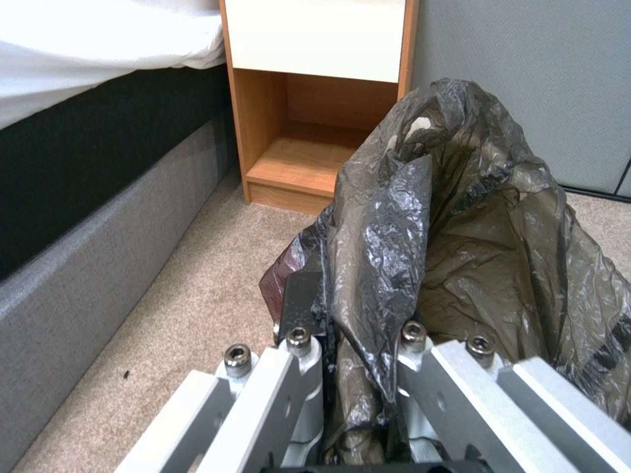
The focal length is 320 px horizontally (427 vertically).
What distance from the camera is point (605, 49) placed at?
704 mm

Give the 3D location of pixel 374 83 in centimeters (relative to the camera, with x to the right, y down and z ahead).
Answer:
(17.4, -34.0, 92.2)

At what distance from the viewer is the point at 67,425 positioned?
0.51m

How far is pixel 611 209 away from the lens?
820mm

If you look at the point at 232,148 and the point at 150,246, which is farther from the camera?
the point at 232,148

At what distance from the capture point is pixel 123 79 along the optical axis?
516 mm

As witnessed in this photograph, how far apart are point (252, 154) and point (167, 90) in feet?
0.89

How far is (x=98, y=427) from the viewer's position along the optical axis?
50.4 centimetres

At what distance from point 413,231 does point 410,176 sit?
0.078 feet

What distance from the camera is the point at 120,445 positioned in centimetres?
48.6

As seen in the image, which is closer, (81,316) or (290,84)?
(81,316)

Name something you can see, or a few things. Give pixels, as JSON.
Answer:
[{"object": "crinkled black bag", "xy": [472, 217]}]

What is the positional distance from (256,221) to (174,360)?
1.100 feet

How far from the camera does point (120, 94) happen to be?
20.32 inches

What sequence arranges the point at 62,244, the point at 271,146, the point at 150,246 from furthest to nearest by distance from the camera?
the point at 271,146 > the point at 150,246 > the point at 62,244

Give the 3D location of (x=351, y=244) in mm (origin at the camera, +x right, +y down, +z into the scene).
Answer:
(15, 1, 130)

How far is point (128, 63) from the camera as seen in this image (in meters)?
0.49

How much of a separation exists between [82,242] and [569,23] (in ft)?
3.36
